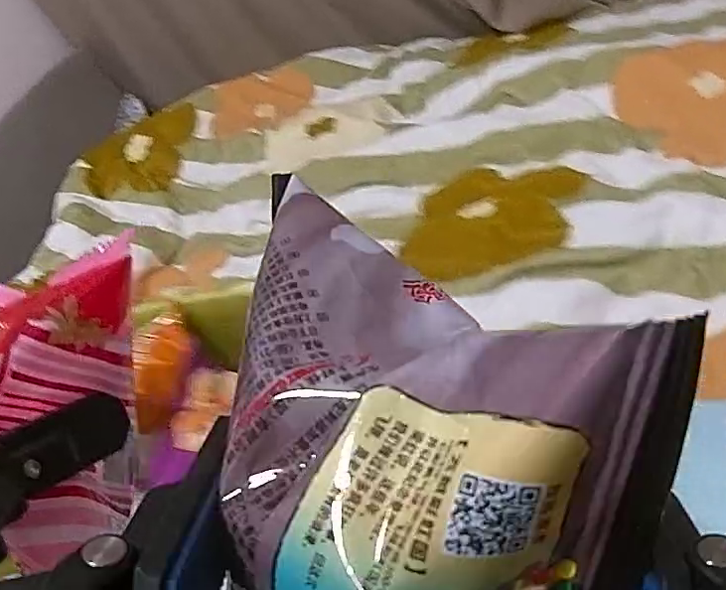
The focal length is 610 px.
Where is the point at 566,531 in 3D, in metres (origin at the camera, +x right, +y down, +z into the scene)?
(0.026, 0.031, 0.072)

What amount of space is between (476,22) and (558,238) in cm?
79.8

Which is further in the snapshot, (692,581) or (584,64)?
(584,64)

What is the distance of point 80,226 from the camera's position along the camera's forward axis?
1175 millimetres

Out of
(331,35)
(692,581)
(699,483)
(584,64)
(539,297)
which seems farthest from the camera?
(331,35)

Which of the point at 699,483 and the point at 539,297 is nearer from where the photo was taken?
the point at 699,483

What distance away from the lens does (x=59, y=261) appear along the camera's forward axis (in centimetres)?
114.8

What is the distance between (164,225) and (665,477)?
1246 mm

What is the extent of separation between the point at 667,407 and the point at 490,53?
113.3cm

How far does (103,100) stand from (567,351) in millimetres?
1737

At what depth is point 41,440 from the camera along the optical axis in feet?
0.499

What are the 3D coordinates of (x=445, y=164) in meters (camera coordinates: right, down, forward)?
(0.126, -0.201, 0.918)

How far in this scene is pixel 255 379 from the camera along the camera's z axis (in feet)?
0.326

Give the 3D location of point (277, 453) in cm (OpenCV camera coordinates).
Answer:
(-1.3, 2.4, 9.0)

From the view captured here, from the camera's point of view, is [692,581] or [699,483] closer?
[692,581]

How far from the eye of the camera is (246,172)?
3.843 feet

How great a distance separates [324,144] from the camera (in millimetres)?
1079

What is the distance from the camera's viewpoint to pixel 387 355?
0.299ft

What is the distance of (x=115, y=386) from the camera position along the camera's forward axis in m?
0.175

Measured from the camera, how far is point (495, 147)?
34.44 inches

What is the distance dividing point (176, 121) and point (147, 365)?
104.1cm

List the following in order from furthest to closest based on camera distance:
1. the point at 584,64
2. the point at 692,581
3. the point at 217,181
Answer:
the point at 217,181 → the point at 584,64 → the point at 692,581
